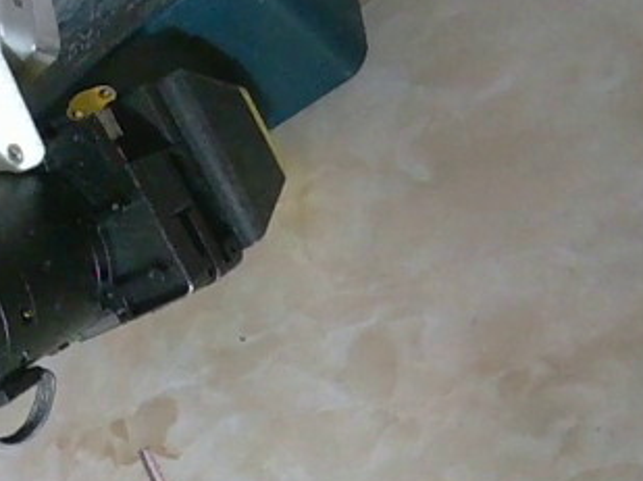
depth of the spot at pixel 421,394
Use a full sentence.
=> The spot at pixel 421,394 appears at a camera distance of 0.248 m.
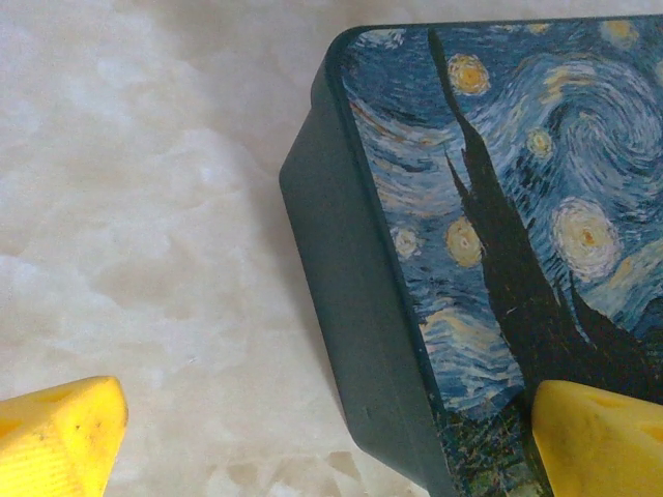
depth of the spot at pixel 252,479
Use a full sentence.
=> The spot at pixel 252,479 appears at a camera distance of 0.141 m.
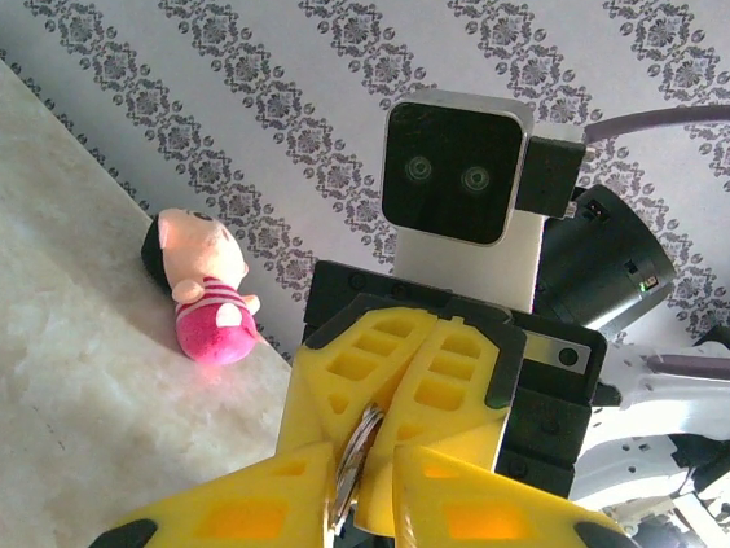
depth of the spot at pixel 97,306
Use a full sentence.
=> The spot at pixel 97,306 appears at a camera distance of 0.472 m.
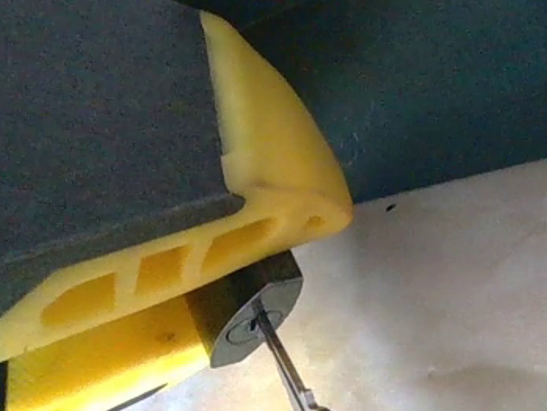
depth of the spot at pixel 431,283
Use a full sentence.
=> The spot at pixel 431,283 appears at a camera distance of 0.130 m.
